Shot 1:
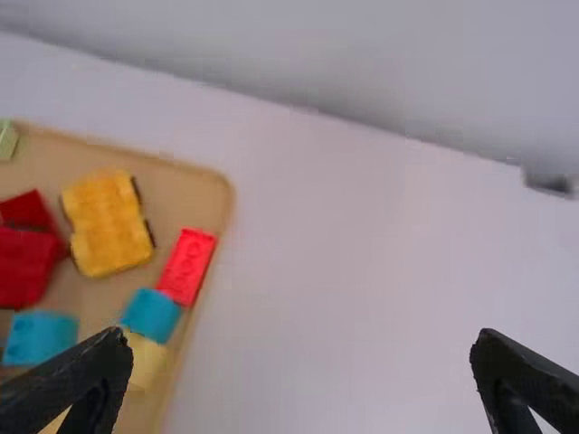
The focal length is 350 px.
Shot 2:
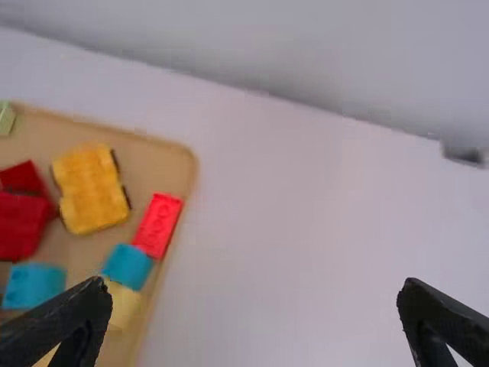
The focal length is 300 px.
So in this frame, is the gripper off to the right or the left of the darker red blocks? Right.
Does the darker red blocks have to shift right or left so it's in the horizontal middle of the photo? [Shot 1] Right.
